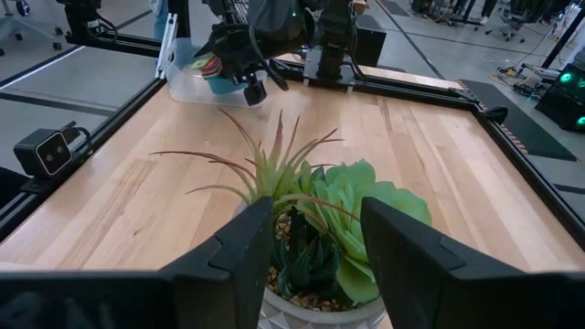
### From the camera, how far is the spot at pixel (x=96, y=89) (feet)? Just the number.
7.1

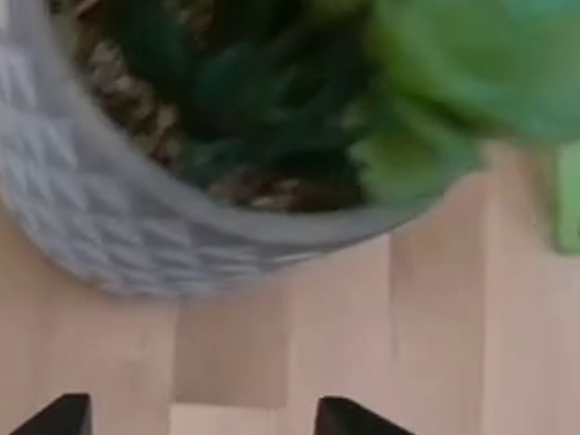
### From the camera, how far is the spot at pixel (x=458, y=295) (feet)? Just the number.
1.1

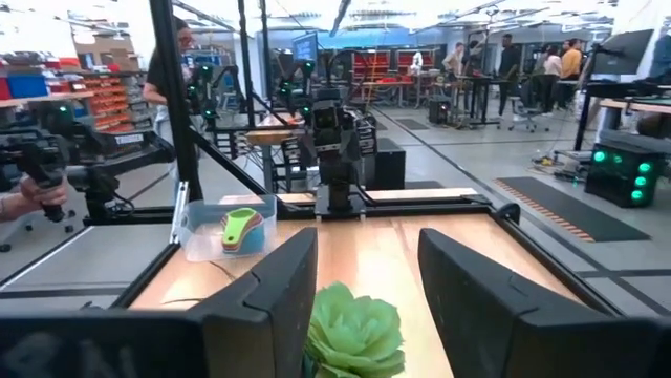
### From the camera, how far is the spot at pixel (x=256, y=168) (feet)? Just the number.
7.8

